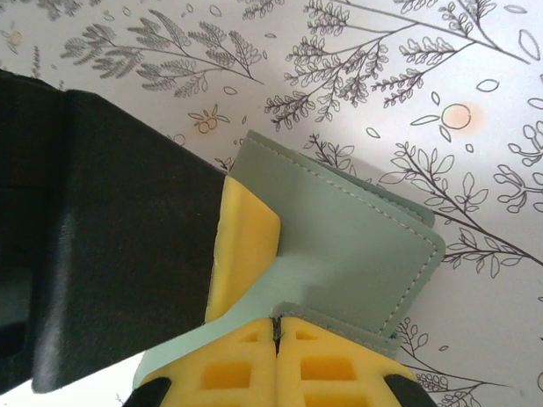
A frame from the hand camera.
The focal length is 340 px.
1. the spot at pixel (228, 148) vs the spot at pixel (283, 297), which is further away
The spot at pixel (228, 148)
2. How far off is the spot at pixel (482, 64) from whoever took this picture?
About 11.5 centimetres
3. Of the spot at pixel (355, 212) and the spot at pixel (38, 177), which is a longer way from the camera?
The spot at pixel (355, 212)
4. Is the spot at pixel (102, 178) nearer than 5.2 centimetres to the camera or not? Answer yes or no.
No
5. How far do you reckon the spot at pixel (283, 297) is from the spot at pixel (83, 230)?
About 6.4 centimetres
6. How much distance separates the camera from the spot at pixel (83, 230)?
About 6.5 centimetres
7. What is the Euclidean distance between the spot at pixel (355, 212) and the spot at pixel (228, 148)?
About 6.3 centimetres
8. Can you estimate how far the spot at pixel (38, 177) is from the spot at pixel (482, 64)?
About 13.4 centimetres
